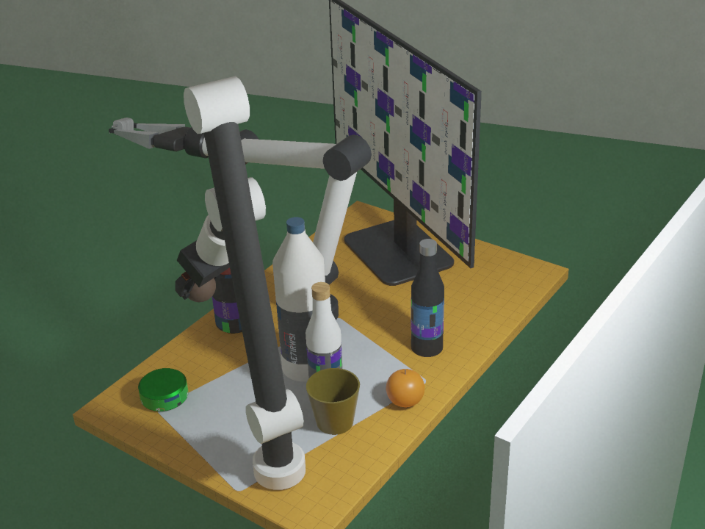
By how much does the camera's distance to the spot at pixel (486, 42) exceed its distance to the monitor @ (407, 144)? A rough figure will do. Answer: About 195 centimeters further away.
The cup @ (333, 391) and the spot at pixel (590, 217): which of them is farther from the lens? Answer: The spot at pixel (590, 217) is deeper.
I'm trying to figure out if the charger @ (123, 124) or the can @ (163, 389) is closer to the camera. Which? Answer: The can is closer.
is the spot at pixel (395, 220) further away than 100 centimeters from cam
True or false? Answer: true
Depth reading at the spot at pixel (234, 519)? A rough figure will do. Answer: That's 238 centimeters.
What distance is the spot at pixel (562, 477) from the camera at? A rough figure will do. Answer: 138 centimeters.
